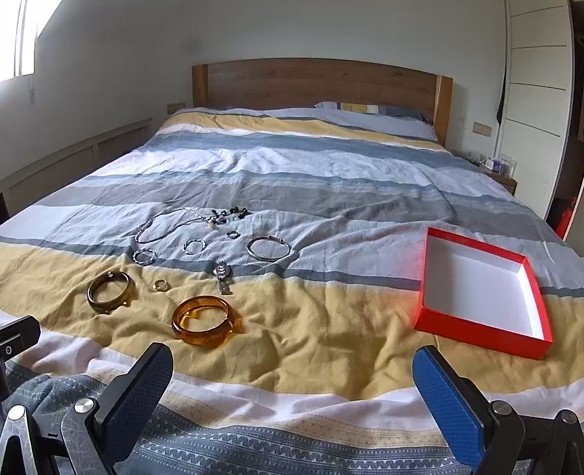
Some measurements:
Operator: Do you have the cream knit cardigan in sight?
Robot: No.
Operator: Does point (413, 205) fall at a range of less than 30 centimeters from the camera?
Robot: No.
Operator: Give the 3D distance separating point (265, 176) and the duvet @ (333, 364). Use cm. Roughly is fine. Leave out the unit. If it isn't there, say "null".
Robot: 60
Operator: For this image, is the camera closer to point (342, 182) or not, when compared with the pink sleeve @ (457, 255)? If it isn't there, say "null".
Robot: null
